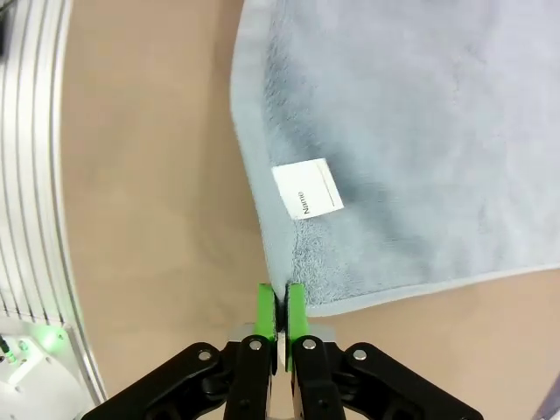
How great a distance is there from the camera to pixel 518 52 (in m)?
0.17

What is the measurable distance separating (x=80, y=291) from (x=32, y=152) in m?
0.22

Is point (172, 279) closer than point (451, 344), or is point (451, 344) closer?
point (172, 279)

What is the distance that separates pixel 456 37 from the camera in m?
0.17

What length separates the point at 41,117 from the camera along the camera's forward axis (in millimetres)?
282

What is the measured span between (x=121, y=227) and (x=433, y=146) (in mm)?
212

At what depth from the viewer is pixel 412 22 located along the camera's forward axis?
0.540ft

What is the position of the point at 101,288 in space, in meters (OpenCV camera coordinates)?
(-0.128, 0.051, 0.196)

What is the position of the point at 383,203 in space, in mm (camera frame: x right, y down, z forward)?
(66, -9, 197)

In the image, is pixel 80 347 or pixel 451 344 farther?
pixel 80 347

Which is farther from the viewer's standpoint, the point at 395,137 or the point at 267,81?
the point at 395,137

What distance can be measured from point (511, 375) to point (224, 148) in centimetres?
39.3

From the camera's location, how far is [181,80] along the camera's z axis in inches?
6.59

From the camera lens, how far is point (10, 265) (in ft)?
1.05

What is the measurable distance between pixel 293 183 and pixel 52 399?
441 mm

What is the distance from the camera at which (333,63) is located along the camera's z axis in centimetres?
17.2

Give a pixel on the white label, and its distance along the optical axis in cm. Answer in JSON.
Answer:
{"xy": [308, 189], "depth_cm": 18.0}

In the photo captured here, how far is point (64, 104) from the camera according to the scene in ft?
0.53
